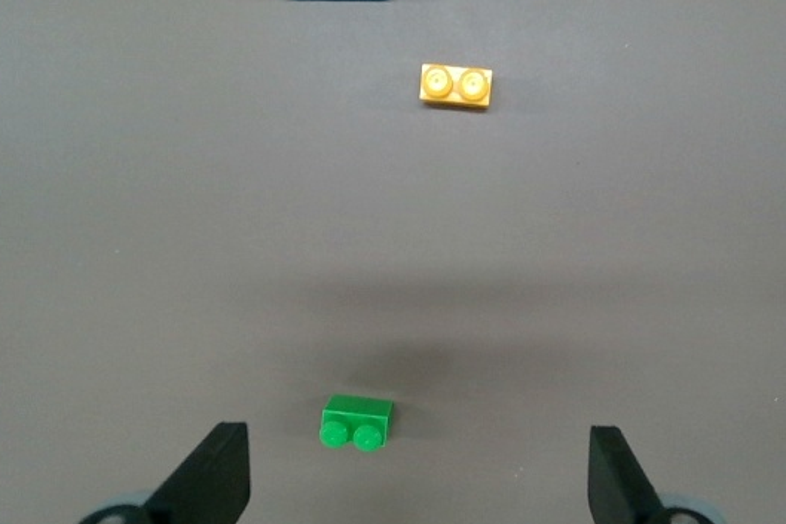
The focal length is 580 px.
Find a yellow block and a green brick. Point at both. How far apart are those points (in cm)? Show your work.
Yellow block: at (455, 86), depth ≈ 50.3 cm
Green brick: at (358, 420), depth ≈ 54.3 cm
Difference in the image plane ≈ 32.0 cm
Depth difference = 54.3 - 50.3 = 4.0 cm
Total distance = √(difference in the image plane² + depth difference²) = √(32.0² + 4.0²) = 32.2 cm
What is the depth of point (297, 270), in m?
0.565
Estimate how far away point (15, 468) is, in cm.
59.3
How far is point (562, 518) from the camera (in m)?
0.599
